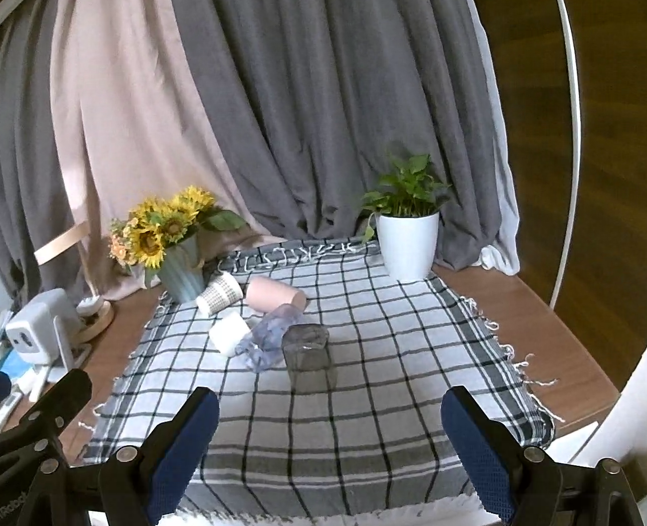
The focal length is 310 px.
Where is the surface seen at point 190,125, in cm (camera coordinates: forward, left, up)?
(69.8, 34.5, 36.9)

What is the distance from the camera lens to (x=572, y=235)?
43.1cm

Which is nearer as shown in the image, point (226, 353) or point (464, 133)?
point (226, 353)

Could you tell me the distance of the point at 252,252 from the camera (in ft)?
2.78

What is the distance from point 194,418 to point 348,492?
331mm

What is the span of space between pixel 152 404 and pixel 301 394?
265mm

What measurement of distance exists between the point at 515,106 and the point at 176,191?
2.836 feet

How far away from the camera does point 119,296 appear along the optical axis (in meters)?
0.84

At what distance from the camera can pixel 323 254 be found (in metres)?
0.83

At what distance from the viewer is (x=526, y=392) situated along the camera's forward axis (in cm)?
34.7

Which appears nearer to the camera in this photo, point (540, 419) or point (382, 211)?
point (540, 419)

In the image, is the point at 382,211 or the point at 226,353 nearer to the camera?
the point at 226,353

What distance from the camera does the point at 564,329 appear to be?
1.483 feet

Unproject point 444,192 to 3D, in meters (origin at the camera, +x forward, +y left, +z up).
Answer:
(0.685, -0.285, 0.174)

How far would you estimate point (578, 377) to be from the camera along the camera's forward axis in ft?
1.14

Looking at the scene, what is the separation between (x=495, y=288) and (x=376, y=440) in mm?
456

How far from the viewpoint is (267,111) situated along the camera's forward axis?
0.67 meters

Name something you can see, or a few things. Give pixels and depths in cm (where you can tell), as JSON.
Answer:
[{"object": "round wooden table", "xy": [525, 320], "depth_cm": 49.9}, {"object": "small white cup", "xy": [229, 337], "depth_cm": 50.3}, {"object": "ribbed blue-green vase", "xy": [175, 251], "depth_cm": 65.8}, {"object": "clear bluish plastic cup", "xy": [270, 337]}, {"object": "white pot", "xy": [405, 245], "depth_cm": 63.4}, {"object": "smoky grey translucent glass cup", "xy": [310, 365]}]
